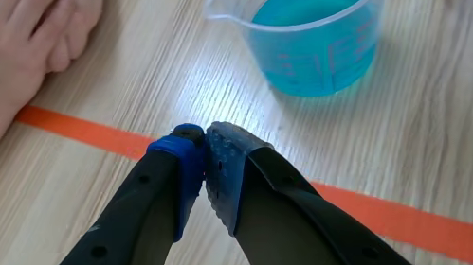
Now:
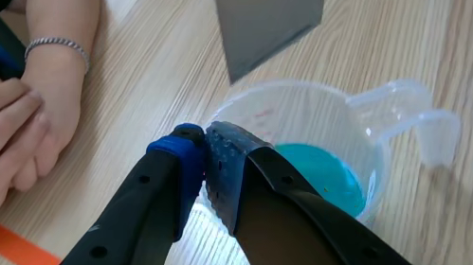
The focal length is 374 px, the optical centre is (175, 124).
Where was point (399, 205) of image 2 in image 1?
[413, 29]
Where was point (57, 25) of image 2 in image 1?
out of view
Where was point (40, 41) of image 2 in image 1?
out of view
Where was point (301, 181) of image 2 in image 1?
on the gripper
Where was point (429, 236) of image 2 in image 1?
[442, 48]
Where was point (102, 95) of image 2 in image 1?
out of view
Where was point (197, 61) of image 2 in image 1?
out of view
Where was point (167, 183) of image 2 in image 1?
on the gripper
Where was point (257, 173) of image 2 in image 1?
on the gripper
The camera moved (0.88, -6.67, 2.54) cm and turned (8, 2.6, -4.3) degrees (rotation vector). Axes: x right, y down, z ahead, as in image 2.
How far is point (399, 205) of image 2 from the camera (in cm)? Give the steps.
In image 1: (413, 29)
Lens distortion: small
Corrected for the turn = (413, 29) rotated by (-8, -2.6, 4.3) degrees = (389, 101)
Shift in y = 101 - 205 = -104 px
Pixels from centre = 101 - 124 = -23 px
Depth = (focal length * move down - pixels from centre * move ahead) / shift = (374 * (-6.67) - (-23) * 2.54) / (-104) = (-2494.58 - (-58.42)) / (-104) = -2436.16 / (-104) = 23.4 cm
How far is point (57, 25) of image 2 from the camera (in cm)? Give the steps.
In image 1: out of view, so can't triangulate
Depth ~ 38.9 cm
